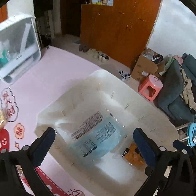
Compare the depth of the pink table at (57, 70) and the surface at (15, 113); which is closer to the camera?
The surface at (15, 113) is closer.
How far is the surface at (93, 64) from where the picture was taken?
41 cm, roughly.
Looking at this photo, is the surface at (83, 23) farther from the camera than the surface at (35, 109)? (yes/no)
Yes.
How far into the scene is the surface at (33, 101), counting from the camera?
About 27 cm from the camera.
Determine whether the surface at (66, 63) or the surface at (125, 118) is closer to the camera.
Looks like the surface at (125, 118).
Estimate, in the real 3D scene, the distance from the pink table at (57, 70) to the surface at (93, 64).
Roughly 16 cm in a straight line.
